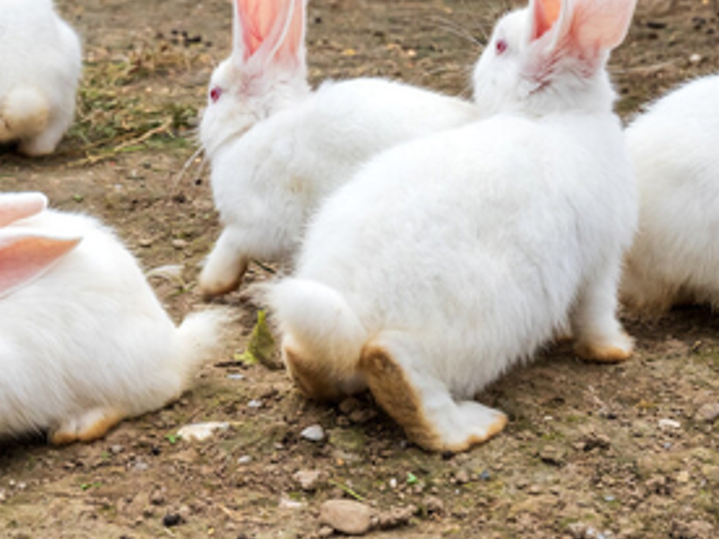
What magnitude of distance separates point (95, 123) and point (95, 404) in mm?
2276

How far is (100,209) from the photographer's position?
4.75m

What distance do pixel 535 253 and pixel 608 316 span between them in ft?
1.16

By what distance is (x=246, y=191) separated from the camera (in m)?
3.94

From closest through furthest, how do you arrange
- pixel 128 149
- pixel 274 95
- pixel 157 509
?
pixel 157 509
pixel 274 95
pixel 128 149

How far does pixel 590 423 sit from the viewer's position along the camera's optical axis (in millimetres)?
3344

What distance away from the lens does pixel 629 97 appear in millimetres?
5316

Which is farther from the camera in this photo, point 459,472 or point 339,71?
point 339,71

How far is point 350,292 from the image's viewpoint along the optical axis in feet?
10.6

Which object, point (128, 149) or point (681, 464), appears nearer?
point (681, 464)

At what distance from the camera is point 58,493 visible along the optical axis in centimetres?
321

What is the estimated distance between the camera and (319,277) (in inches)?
129

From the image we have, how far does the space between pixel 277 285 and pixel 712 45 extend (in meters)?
3.08

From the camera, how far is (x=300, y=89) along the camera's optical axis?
403cm

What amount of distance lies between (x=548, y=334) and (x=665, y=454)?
0.34m

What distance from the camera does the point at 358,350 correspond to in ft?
10.5

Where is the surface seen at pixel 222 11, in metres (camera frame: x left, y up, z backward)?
(0.53, 0.99, -6.93)

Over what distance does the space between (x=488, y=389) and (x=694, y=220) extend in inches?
23.7

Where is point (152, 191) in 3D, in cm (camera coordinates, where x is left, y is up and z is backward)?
(56, 21, -490)

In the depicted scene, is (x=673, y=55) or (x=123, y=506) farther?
(x=673, y=55)

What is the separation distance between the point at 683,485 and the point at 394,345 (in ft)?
1.83

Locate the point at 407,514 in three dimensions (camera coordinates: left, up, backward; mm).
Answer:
(-80, -405, -3019)

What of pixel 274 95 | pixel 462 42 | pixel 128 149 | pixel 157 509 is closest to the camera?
pixel 157 509
